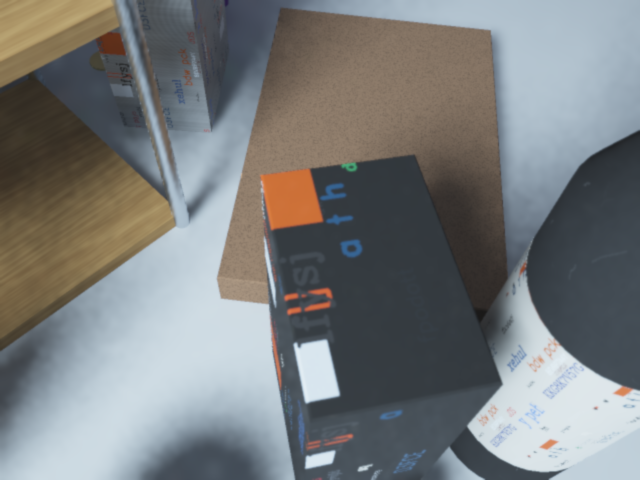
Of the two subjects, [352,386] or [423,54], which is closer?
[352,386]

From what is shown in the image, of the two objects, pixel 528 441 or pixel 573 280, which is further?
pixel 528 441

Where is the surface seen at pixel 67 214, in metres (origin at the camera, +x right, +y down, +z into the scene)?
(-0.163, -0.016, 0.386)

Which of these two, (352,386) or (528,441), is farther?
(528,441)

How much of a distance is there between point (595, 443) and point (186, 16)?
31.1 cm

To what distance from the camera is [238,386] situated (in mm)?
340

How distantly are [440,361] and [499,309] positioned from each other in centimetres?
7.0

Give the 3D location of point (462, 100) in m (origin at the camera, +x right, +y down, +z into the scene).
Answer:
(0.103, -0.101, 0.435)

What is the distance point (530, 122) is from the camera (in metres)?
0.46

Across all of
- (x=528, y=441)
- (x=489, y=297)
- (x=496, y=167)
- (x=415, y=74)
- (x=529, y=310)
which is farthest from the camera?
(x=415, y=74)

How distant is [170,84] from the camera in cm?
40.5

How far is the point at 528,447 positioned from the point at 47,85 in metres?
0.42

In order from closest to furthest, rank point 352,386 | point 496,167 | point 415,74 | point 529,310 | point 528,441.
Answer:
point 352,386 < point 529,310 < point 528,441 < point 496,167 < point 415,74

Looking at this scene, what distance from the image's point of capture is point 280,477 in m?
0.32

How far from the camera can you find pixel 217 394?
337mm

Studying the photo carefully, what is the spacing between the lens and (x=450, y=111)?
42.9 centimetres

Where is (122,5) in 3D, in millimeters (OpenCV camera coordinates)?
(-84, -100, 255)

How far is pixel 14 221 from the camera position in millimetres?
382

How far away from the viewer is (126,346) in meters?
0.35

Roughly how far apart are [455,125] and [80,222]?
26.1 centimetres

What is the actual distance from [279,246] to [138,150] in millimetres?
267

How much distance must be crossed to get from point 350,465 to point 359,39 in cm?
34.0

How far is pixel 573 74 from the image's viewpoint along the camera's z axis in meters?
0.50
